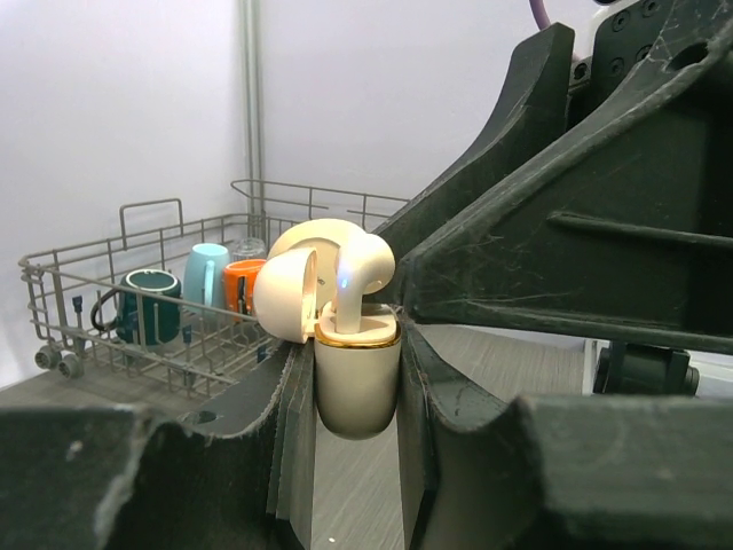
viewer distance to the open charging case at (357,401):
4.4 inches.
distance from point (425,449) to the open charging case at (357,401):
1.7 inches.
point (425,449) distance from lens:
2.8 inches.
